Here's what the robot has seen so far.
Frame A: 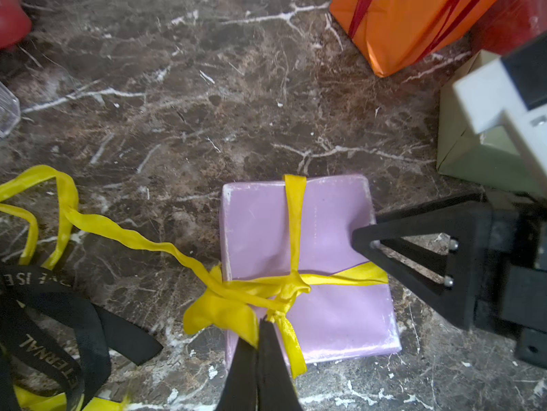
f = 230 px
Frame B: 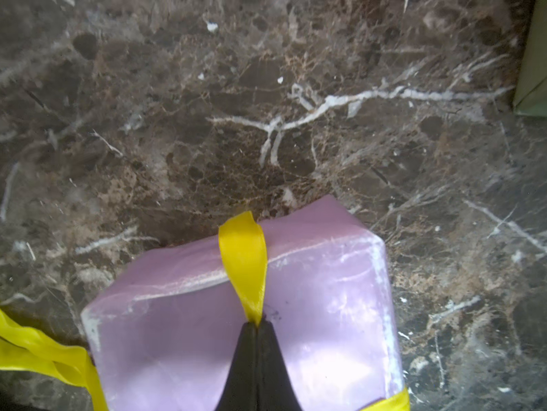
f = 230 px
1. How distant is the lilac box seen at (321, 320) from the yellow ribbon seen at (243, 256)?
~4.0 cm
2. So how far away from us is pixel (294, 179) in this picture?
~16.9 cm
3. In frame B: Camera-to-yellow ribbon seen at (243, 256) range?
~9.3 cm
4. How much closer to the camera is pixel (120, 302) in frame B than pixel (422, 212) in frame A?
9.7 cm
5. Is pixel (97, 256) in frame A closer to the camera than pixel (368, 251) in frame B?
No
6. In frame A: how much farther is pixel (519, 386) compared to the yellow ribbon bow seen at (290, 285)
~10.2 cm
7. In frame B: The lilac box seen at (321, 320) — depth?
~9.6 cm
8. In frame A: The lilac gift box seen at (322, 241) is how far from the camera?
~18.7 cm
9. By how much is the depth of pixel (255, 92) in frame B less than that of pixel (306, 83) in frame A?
16.5 cm
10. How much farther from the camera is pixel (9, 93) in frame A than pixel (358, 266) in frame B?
14.4 cm
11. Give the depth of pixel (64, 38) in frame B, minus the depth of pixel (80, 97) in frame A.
-12.3 cm
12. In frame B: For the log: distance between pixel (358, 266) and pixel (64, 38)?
~22.1 cm
